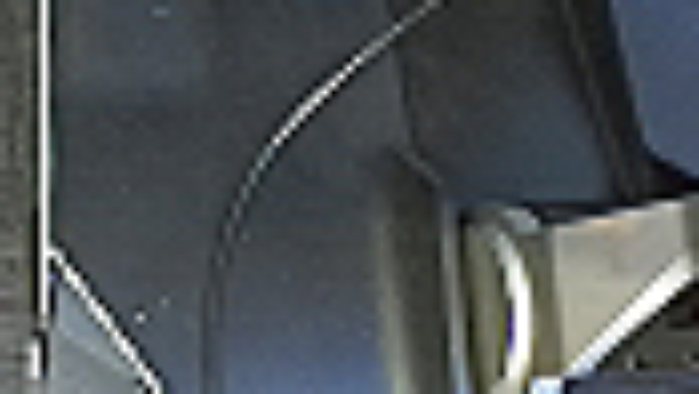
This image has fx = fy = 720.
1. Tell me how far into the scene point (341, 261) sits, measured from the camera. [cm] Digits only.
44.6
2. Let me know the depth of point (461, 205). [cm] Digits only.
51.7
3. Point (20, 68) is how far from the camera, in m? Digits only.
0.705
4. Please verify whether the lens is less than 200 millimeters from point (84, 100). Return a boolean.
false
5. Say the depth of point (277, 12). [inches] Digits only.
19.6
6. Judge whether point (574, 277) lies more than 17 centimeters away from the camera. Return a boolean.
true
